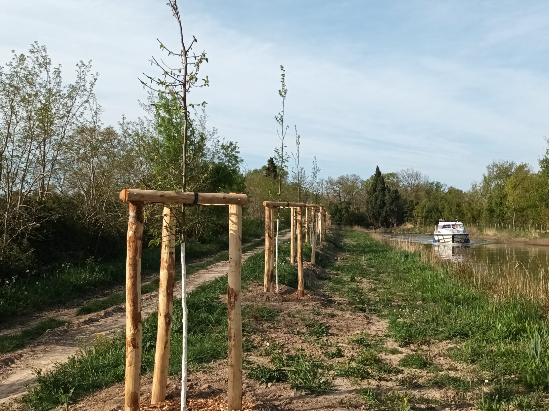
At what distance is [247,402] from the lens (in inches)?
181

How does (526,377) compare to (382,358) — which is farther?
(382,358)

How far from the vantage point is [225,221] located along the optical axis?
2650 centimetres

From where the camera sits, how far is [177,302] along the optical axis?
8971 millimetres

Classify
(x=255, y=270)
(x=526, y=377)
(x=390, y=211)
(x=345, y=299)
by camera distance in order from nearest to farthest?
(x=526, y=377)
(x=345, y=299)
(x=255, y=270)
(x=390, y=211)

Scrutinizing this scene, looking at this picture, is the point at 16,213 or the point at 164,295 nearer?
the point at 164,295

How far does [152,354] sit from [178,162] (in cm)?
261

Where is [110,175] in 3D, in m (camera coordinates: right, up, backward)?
(-5.63, 1.03, -18.26)

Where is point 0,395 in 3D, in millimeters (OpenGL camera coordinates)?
(-2980, -2078, -5921)

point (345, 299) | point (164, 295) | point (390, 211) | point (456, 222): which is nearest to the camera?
point (164, 295)

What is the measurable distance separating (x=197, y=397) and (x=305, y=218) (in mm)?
15247

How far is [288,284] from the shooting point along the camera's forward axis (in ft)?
40.5

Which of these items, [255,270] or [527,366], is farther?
[255,270]

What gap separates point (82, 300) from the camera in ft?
39.5

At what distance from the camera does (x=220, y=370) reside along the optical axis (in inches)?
230

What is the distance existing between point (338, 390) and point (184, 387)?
1.81 metres

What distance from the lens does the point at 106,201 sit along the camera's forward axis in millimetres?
17696

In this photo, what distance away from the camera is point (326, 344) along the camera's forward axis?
7.17 meters

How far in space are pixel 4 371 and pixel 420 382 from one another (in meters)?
5.15

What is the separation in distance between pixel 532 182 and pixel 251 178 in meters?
27.4

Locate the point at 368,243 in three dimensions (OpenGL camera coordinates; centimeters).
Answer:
(572, -233, -3119)

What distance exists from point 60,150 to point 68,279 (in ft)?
14.0

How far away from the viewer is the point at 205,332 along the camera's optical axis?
7.69 meters
